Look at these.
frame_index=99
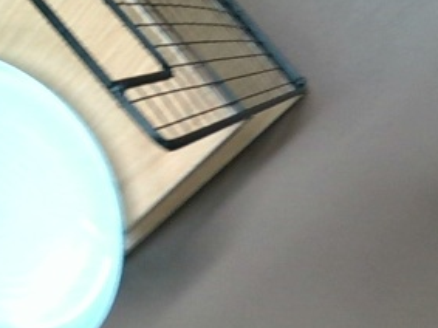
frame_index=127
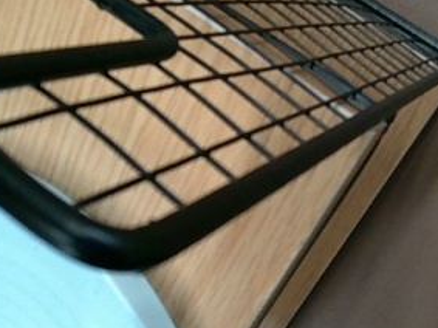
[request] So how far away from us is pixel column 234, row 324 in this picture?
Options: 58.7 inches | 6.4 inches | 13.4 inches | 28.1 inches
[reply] 6.4 inches
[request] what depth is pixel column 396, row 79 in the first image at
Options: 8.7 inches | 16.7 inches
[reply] 16.7 inches
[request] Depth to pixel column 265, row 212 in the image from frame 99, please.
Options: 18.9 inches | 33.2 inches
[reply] 18.9 inches
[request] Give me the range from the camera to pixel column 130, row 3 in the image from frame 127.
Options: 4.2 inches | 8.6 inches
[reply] 4.2 inches
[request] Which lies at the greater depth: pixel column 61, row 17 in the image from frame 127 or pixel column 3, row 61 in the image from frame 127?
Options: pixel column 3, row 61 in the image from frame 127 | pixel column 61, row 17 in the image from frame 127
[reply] pixel column 61, row 17 in the image from frame 127
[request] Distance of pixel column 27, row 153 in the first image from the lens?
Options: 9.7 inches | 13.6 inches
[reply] 13.6 inches
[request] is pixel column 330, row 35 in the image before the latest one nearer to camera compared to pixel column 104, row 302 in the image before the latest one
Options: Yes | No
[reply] No
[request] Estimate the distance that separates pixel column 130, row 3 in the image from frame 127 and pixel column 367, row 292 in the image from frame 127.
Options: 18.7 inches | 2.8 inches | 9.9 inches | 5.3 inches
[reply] 9.9 inches
